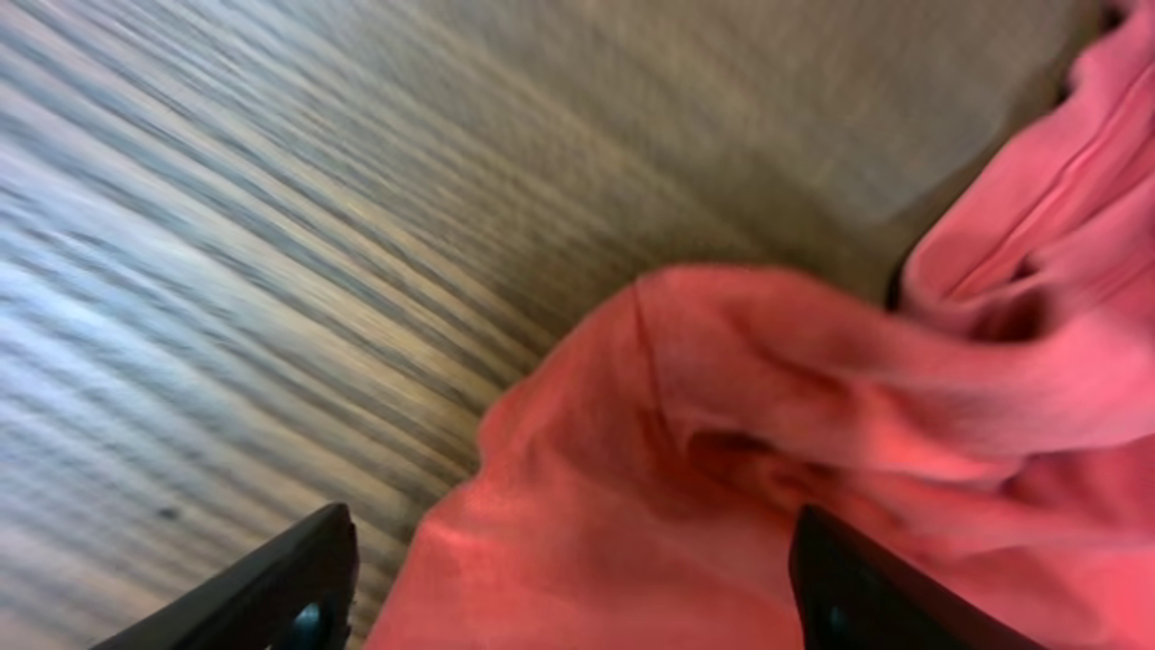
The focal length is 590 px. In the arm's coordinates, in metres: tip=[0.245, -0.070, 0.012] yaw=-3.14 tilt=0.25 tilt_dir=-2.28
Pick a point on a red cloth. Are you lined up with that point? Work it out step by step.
Red cloth: pixel (740, 398)
Spot straight below the gripper: (551, 451)
Gap right in the picture ≈ 0.037 m
Gap up in the picture ≈ 0.013 m
Picture right, in the arm's axes = (cos(yaw), sin(yaw)) = (cos(-3.14), sin(-3.14)) = (-1.000, -0.002)
Picture up, in the arm's axes = (-sin(yaw), cos(yaw)) = (0.002, -1.000)
Move = gap right × picture right + gap up × picture up = 0.037 × (-1.000, -0.002) + 0.013 × (0.002, -1.000) = (-0.037, -0.013) m
New position = tip + move = (0.245, -0.070) + (-0.037, -0.013) = (0.208, -0.083) m
Distance to move = √((-0.037)² + (-0.013)²) = 0.039 m
Lined up (within 0.02 m)? 0.039 ≥ 0.02, so no
